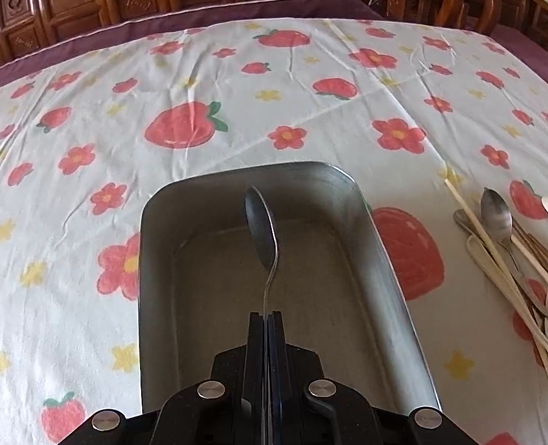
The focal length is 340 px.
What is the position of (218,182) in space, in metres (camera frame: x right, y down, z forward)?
(-0.033, -0.024, 0.198)

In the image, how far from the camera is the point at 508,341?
0.581 ft

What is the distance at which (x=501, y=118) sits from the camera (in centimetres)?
33.9

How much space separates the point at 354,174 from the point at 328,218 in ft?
0.211

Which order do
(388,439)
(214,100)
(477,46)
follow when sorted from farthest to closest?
(477,46)
(214,100)
(388,439)

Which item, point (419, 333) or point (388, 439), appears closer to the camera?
point (388, 439)

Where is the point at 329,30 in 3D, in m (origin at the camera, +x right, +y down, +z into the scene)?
(0.092, -0.314, 0.482)

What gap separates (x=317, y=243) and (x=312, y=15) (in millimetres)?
859

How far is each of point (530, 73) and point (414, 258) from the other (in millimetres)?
555

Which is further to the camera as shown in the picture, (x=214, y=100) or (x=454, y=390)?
(x=214, y=100)

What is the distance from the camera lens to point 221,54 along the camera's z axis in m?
0.423

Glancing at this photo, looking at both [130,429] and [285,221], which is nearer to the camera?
[130,429]

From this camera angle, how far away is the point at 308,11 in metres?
0.854

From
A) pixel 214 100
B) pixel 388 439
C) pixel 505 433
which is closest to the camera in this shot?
pixel 388 439

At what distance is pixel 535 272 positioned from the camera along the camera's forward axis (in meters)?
0.209

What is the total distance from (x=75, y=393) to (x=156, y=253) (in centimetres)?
10.5

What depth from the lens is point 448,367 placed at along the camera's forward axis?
17.1cm

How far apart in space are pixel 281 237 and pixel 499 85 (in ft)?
1.441

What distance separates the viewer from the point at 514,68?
0.461 metres

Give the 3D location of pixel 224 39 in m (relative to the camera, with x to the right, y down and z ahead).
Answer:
(-0.073, -0.282, 0.460)

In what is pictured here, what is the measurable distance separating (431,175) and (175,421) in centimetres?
27.4

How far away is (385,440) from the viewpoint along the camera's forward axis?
0.211 feet

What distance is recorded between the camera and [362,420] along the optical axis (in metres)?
0.065
